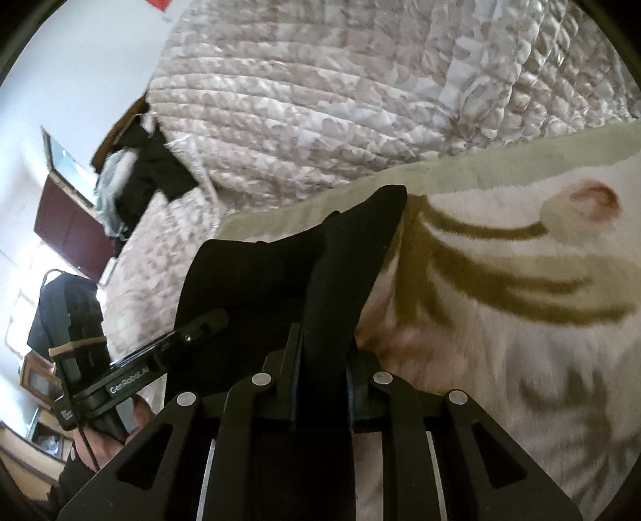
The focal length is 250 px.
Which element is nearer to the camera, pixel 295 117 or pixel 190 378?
pixel 190 378

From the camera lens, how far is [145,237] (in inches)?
16.14

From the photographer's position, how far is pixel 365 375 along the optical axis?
84 millimetres

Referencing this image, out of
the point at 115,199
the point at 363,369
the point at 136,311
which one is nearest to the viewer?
the point at 363,369

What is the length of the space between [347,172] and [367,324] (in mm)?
248

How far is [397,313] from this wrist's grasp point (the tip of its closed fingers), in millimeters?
84

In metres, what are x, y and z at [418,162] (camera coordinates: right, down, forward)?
(0.120, -0.129, 0.263)

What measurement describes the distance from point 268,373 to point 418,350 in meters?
0.119

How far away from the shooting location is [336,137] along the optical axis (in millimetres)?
316

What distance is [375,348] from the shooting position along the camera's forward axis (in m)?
0.179

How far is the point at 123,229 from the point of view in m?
0.525

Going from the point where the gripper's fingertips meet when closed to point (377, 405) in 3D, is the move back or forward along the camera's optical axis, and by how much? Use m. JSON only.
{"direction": "back", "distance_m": 0.059}

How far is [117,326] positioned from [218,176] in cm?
36.2

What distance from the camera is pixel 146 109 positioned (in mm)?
414

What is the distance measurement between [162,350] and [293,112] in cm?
34.5

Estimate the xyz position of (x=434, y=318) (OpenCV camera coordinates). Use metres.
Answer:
(0.086, 0.037, 0.167)

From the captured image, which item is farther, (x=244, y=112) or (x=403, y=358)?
(x=244, y=112)

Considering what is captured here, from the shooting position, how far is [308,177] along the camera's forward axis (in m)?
0.386

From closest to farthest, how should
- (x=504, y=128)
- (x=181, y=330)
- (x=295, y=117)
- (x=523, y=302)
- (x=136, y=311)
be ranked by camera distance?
(x=523, y=302)
(x=181, y=330)
(x=504, y=128)
(x=295, y=117)
(x=136, y=311)

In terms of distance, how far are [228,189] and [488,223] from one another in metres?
0.460

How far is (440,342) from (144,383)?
197mm

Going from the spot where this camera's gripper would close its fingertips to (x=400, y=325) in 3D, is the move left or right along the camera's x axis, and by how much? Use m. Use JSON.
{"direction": "right", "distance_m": 0.061}

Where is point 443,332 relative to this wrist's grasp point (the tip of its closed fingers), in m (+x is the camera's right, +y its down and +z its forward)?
(0.087, 0.009, 0.027)

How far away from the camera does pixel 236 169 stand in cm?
42.3

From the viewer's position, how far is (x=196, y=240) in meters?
0.469

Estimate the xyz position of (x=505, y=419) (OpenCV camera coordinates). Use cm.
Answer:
(11.1, 8.9, 9.3)

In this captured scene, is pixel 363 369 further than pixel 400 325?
No
